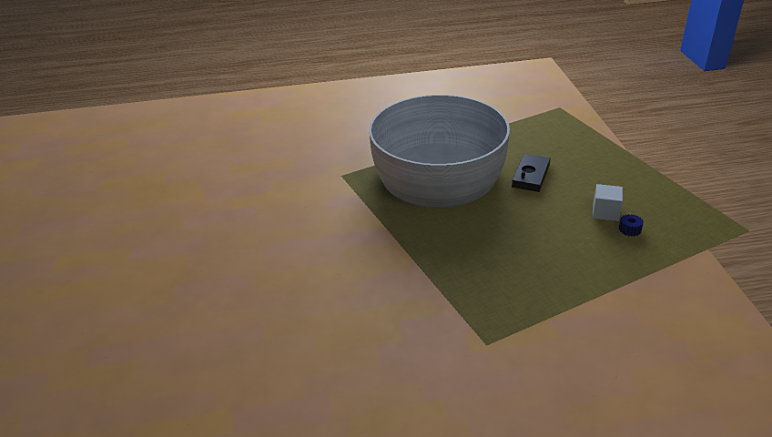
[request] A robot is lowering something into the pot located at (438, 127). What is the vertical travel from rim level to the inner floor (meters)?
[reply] 0.074
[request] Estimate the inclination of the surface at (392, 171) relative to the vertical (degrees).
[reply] 5
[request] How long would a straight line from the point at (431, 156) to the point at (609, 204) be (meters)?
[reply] 0.273
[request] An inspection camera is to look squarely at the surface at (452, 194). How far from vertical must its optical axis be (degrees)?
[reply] 76
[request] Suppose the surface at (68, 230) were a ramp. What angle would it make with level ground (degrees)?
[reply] 0
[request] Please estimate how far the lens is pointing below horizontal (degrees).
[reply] 37
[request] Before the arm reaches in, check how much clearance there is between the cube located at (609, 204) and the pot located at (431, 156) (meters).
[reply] 0.123
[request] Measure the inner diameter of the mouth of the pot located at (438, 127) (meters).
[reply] 0.184
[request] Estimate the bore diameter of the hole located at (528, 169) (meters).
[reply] 0.019
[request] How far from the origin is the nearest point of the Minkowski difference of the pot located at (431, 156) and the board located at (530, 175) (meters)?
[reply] 0.019
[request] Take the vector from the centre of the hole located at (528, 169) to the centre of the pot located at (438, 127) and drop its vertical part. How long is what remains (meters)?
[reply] 0.125
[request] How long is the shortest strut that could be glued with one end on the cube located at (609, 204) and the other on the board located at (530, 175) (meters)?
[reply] 0.072
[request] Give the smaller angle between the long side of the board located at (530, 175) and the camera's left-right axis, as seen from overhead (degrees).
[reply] 69
